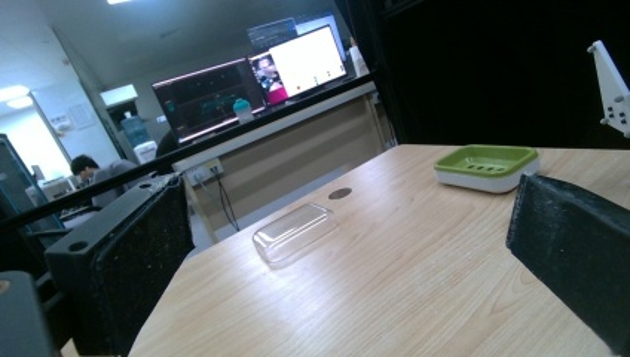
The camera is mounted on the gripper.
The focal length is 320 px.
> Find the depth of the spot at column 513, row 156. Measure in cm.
47.8cm
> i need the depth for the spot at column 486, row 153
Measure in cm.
52.0cm
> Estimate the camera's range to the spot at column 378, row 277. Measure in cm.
37.7cm
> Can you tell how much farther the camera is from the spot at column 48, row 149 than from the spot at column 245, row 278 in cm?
279.0cm
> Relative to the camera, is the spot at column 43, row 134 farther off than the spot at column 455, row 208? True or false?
true
